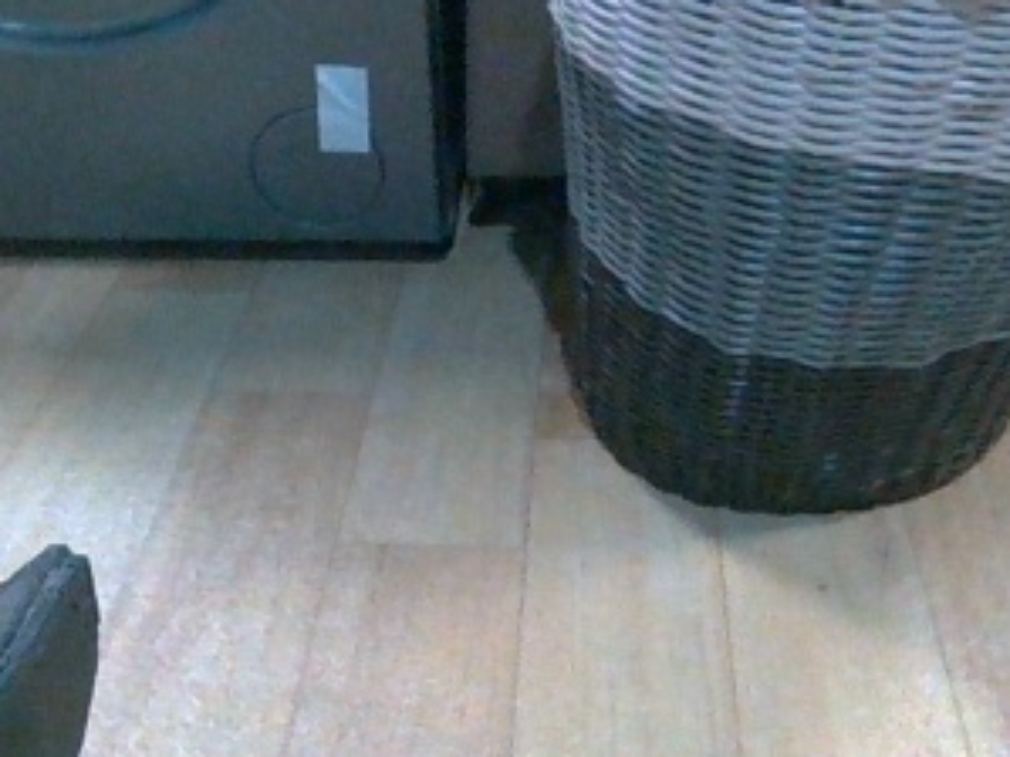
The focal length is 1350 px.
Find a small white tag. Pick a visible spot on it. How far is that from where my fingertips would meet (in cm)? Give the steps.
Where the fingertips would meet: at (613, 575), depth ≈ 10.0 cm
Small white tag: at (346, 86), depth ≈ 95.6 cm
Ahead = object depth − fingertip depth = 95.6 − 10.0 = 85.6 cm
Right of the fingertips ≈ -12.2 cm
Down from the fingertips ≈ -15.5 cm
Straight-line distance = √(ahead² + right² + down²) = √(85.6² + (-12.2)² + (-15.5)²) = 87.8 cm
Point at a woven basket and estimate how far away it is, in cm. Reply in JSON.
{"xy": [869, 136], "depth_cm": 68.1}
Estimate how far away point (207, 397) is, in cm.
99.7
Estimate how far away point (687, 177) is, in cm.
74.0
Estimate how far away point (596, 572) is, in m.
0.84
